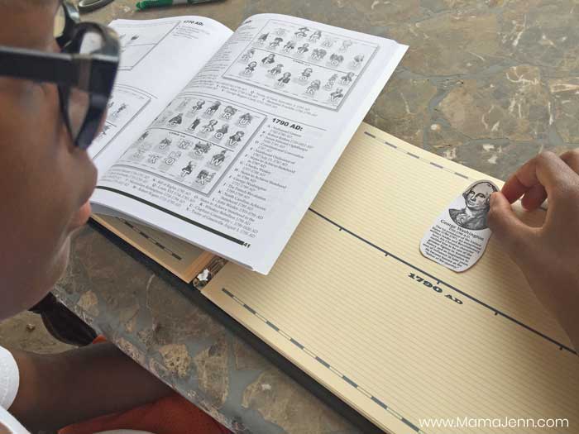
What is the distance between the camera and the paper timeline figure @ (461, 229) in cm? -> The paper timeline figure @ (461, 229) sits about 42.2 cm away.
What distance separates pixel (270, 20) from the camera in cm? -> 52.3 cm.
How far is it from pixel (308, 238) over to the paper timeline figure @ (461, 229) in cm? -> Straight line: 9.5 cm.
